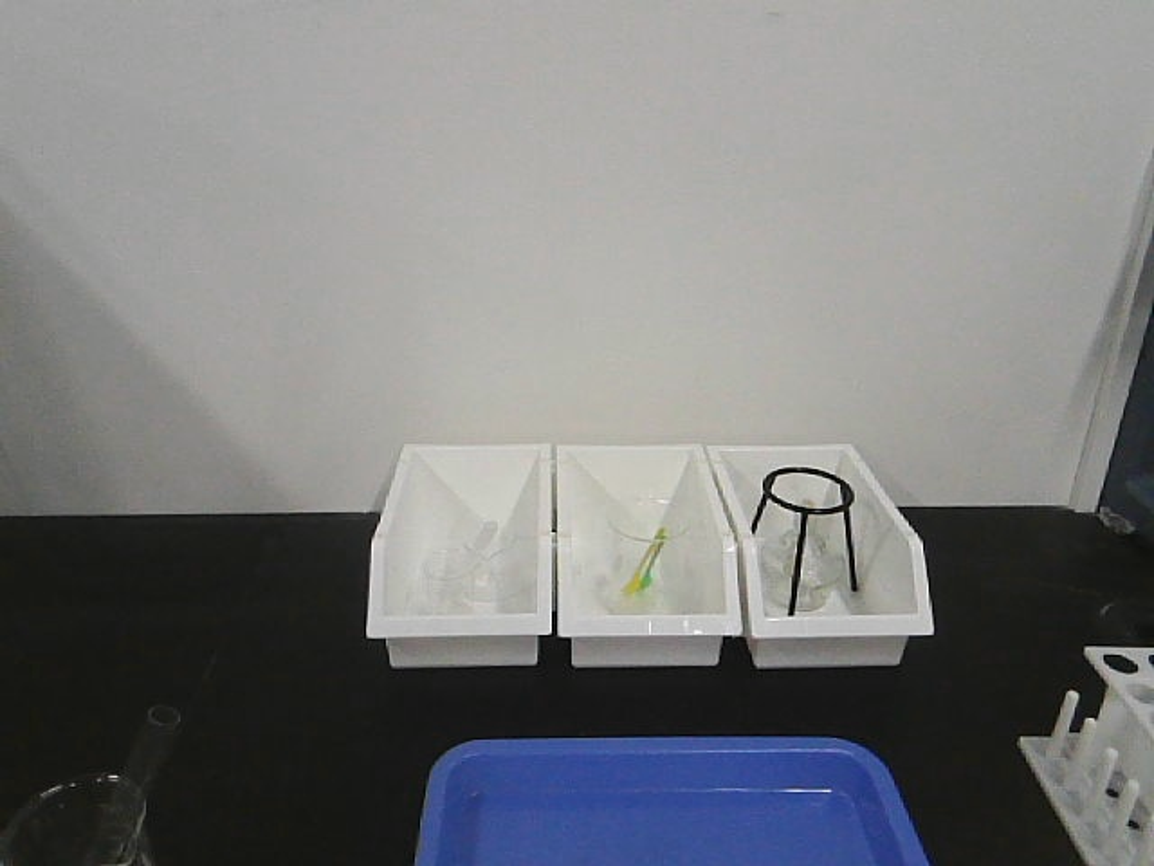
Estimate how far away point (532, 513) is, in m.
0.948
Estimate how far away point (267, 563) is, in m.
0.927
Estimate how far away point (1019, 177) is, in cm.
88.7
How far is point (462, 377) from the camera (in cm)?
95.8
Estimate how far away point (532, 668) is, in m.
0.782
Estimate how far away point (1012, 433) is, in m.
1.003
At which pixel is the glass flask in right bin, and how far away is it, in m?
(823, 590), 0.865 m
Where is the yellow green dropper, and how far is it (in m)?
(641, 581), 0.860 m
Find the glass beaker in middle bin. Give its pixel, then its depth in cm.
(641, 540), 94.1 cm
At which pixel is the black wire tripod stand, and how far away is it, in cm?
(769, 498), 92.7 cm
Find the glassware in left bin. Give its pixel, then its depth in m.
(469, 580), 0.880 m
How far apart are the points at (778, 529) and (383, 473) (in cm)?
43.9
